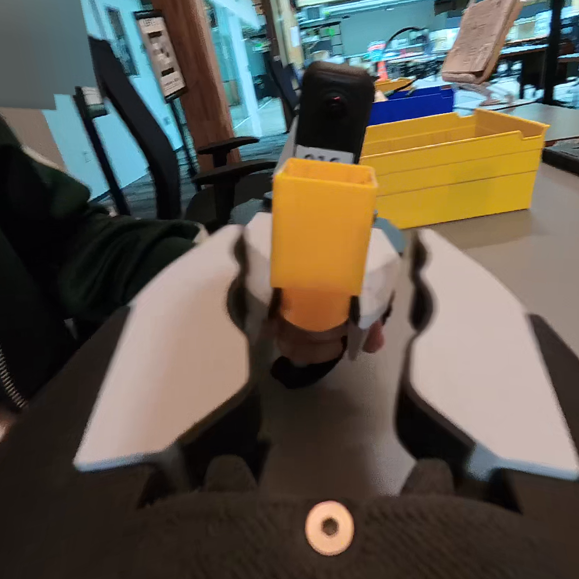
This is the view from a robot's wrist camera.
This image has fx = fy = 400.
Q: What's the camera's distance to the block at x=322, y=236?
A: About 124 mm
Q: What's the distance to the spot at pixel x=530, y=505 from the camera position?
A: About 57 mm
Q: How much distance separates the camera from the office chair at x=145, y=148?
A: About 1068 mm
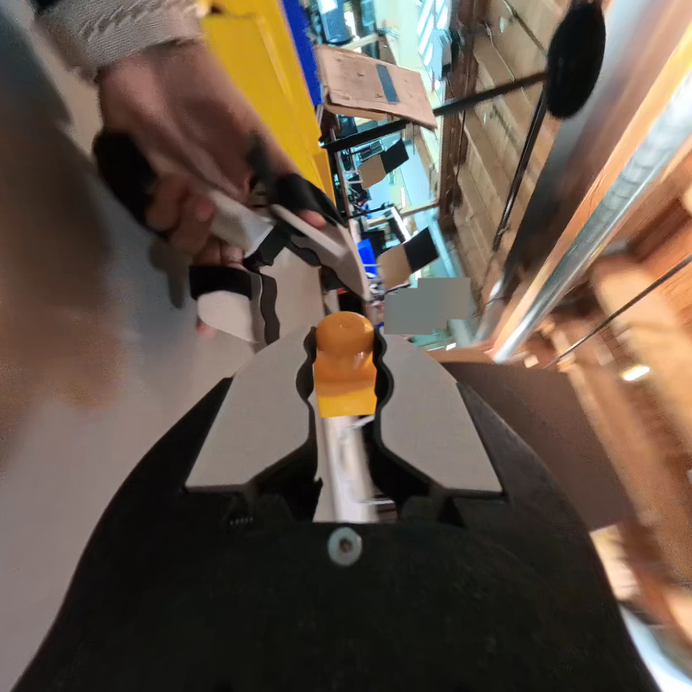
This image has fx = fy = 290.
Q: What's the camera's distance to the cardboard sheet at x=374, y=86?
A: About 1050 mm
Q: What's the distance to the spot at pixel x=146, y=514 from the camera position?
A: About 58 mm
Q: How much distance separates the camera from the spot at pixel x=22, y=205?
A: About 139 mm
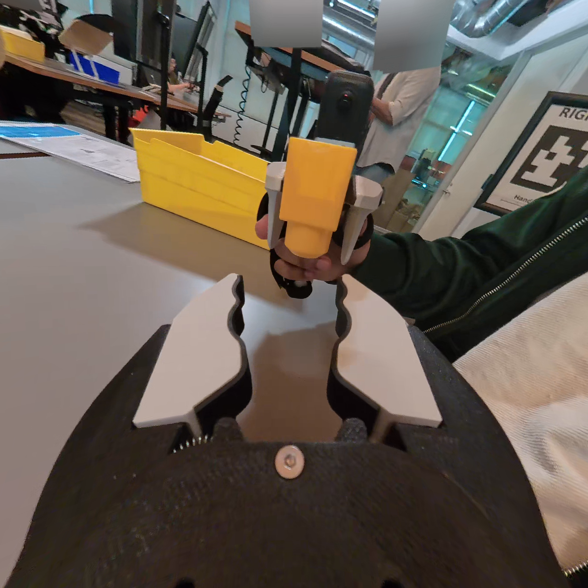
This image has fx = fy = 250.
Q: What's the camera's distance to the yellow bin at x=197, y=185?
A: About 370 mm
Q: What's the distance to the spot at pixel x=320, y=324 from the camera position?
A: About 298 mm
Q: How much distance separates the camera from the spot at pixel x=531, y=78?
A: About 2611 mm
